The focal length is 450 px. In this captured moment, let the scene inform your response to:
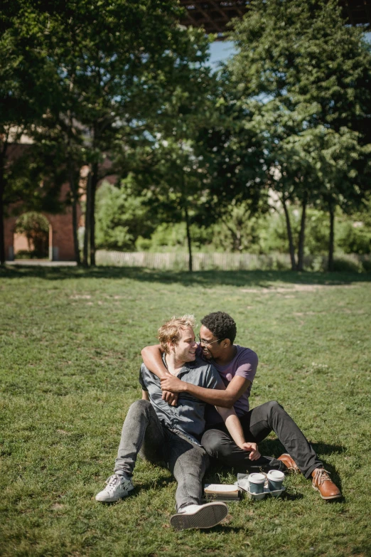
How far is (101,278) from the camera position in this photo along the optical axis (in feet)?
50.0

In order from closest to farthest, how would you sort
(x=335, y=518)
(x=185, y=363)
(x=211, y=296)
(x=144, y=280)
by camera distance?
1. (x=335, y=518)
2. (x=185, y=363)
3. (x=211, y=296)
4. (x=144, y=280)

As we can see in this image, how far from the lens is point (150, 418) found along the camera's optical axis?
3828mm

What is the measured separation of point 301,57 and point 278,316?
16646mm

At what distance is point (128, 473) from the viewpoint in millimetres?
3609

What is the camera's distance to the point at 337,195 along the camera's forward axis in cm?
2227

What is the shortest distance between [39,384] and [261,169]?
59.8ft

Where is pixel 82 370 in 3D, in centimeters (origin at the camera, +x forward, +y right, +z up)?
(665, -153, -138)

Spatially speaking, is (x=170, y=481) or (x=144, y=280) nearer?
(x=170, y=481)

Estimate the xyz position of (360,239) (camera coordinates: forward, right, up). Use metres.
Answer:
(35.44, 13.91, 3.10)

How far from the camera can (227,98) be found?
904 inches

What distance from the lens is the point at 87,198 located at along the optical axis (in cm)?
2048

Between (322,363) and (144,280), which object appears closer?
(322,363)

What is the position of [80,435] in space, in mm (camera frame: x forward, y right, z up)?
(4668, -1097, -1643)

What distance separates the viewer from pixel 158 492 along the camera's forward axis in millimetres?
3688

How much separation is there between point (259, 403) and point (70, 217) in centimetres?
3837

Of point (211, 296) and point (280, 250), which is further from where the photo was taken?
point (280, 250)

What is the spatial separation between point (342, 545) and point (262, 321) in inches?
295

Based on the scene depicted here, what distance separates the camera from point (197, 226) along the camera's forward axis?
25.9m

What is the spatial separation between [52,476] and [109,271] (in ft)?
48.1

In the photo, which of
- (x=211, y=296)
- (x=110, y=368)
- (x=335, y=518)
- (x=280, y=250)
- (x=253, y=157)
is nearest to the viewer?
(x=335, y=518)

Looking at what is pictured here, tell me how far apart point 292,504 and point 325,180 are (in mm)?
19219

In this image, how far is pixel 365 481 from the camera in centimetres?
392
